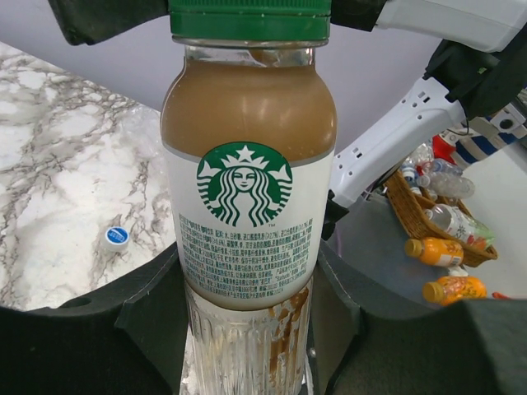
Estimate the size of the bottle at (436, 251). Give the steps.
Physical size ≈ 14.2 cm
Edge pixels: (404, 247), (463, 256)
Apparent size = √((463 − 404)² + (256 − 247)²) = 60 px
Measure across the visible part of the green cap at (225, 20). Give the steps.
Physical size ≈ 3.9 cm
Edge pixels: (170, 20), (328, 20)
Apparent size = 328 − 170 = 158 px
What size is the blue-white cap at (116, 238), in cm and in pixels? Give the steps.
Physical size ≈ 3.3 cm
Edge pixels: (112, 251), (120, 227)
Apparent size = √((120 − 112)² + (251 − 227)²) = 25 px
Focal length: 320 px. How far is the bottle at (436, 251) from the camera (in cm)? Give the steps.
Depth = focal length × physical size ÷ apparent size = 320 × 14.2 ÷ 60 = 75.7 cm
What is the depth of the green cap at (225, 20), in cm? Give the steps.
Depth = focal length × physical size ÷ apparent size = 320 × 3.9 ÷ 158 = 7.9 cm
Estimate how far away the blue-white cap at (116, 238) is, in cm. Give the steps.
Depth = focal length × physical size ÷ apparent size = 320 × 3.3 ÷ 25 = 42.2 cm
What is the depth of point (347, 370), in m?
0.077
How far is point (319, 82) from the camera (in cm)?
8.6
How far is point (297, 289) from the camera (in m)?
0.108
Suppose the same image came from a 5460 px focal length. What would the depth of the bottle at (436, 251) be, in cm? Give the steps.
Depth = focal length × physical size ÷ apparent size = 5460 × 14.2 ÷ 60 = 1292.2 cm
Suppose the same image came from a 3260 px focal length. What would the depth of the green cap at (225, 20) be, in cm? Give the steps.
Depth = focal length × physical size ÷ apparent size = 3260 × 3.9 ÷ 158 = 80.5 cm
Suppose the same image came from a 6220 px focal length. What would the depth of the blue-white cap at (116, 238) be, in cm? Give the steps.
Depth = focal length × physical size ÷ apparent size = 6220 × 3.3 ÷ 25 = 821.0 cm
